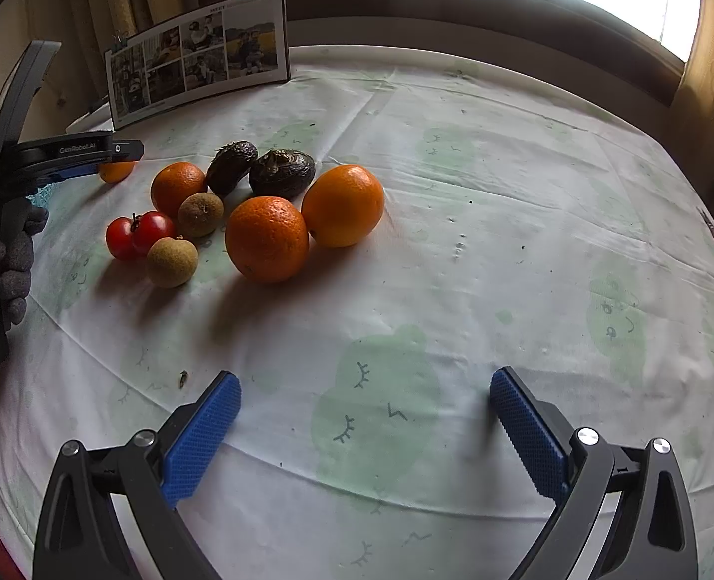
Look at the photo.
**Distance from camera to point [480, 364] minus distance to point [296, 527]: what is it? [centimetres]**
3.1 centimeters.

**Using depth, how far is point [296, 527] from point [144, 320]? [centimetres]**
12.2 centimeters.

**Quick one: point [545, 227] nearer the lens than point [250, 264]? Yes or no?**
No.

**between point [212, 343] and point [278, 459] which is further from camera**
Point [212, 343].

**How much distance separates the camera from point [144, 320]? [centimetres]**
13.2 centimeters.

